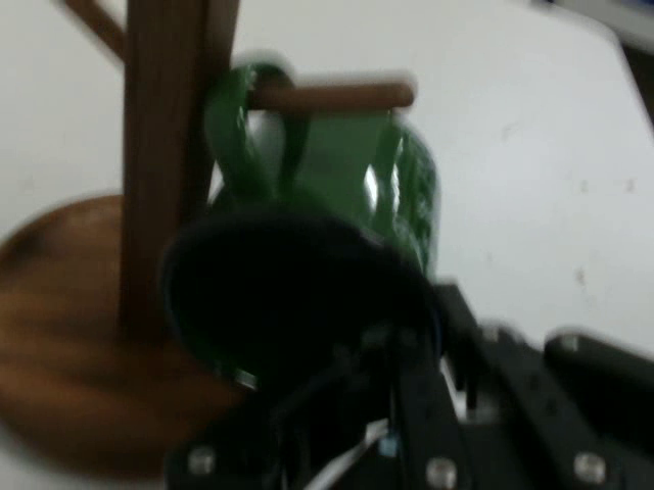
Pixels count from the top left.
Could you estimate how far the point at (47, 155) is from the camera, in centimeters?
30 cm

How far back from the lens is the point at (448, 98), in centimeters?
46 cm

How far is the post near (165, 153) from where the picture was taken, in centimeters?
18 cm

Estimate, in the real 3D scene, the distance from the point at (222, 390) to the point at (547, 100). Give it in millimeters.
375 mm

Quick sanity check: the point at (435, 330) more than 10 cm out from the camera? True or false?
true

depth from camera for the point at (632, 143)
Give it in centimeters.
50 cm

